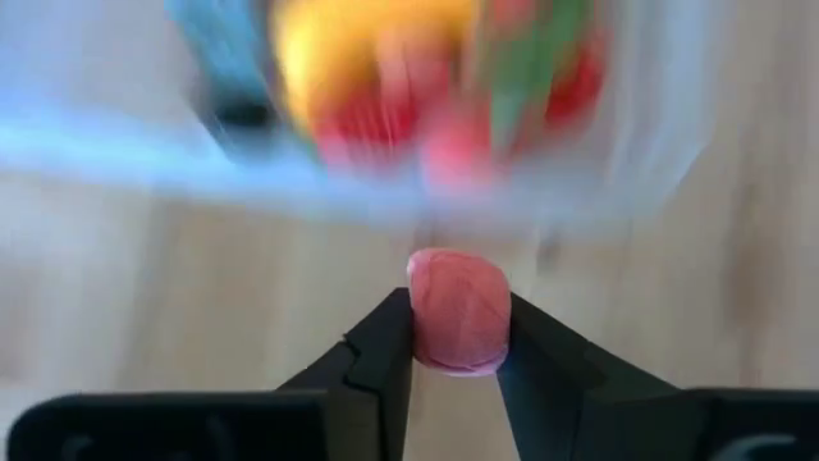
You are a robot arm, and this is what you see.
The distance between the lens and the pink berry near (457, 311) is 8.8 centimetres.
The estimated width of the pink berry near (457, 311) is 2.1 centimetres.
